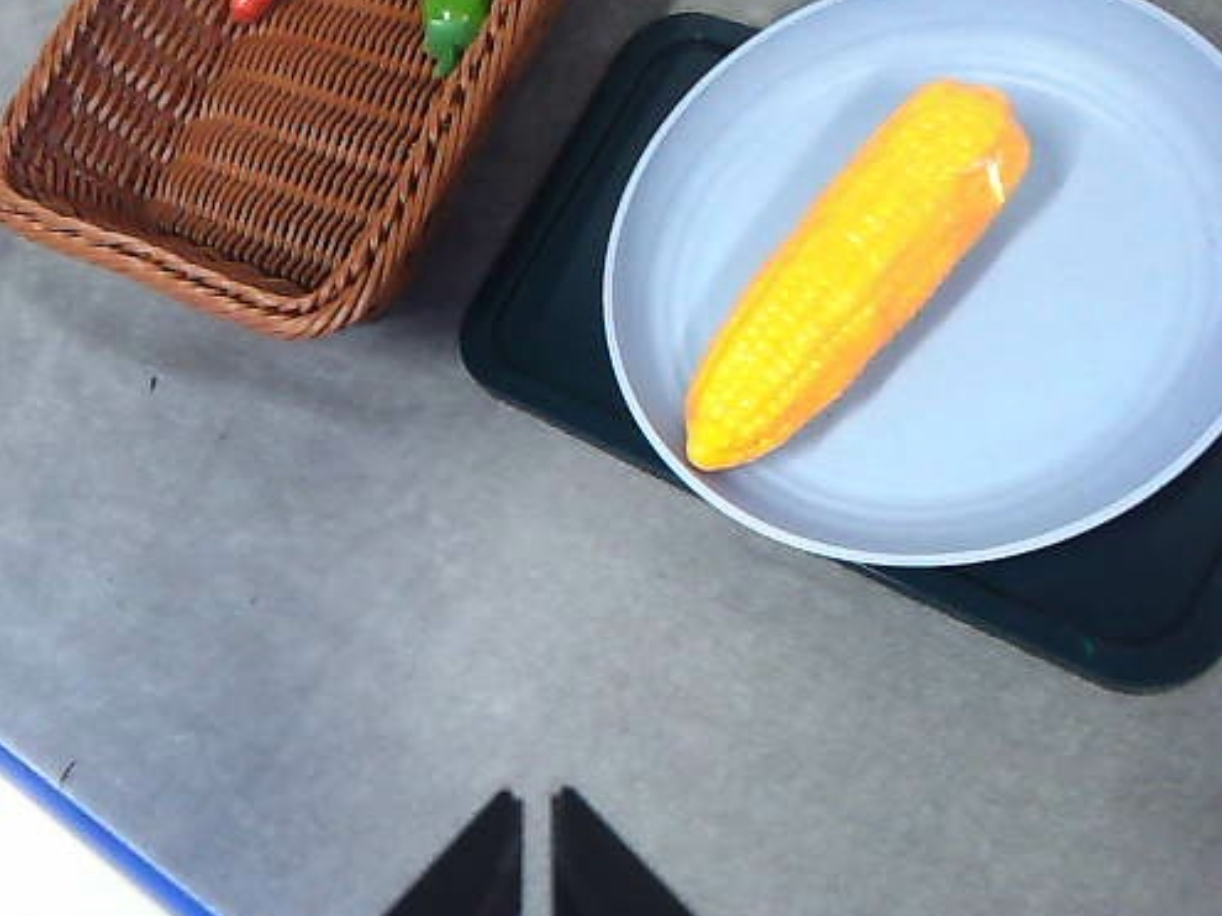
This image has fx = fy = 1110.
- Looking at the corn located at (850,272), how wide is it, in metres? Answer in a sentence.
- Measured across, the corn located at (850,272) comes to 0.042 m.
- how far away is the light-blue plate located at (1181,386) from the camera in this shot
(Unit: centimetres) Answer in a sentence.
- From the viewpoint of this photo, the light-blue plate located at (1181,386) is 32.2 cm away.
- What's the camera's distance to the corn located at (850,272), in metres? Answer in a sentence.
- The corn located at (850,272) appears at a camera distance of 0.327 m.
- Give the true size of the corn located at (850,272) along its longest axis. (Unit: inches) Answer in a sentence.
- In real life, the corn located at (850,272) is about 5.4 in long.
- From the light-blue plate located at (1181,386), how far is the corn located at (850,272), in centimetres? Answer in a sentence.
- Going straight from the light-blue plate located at (1181,386) to the corn located at (850,272) covers 10.0 cm.
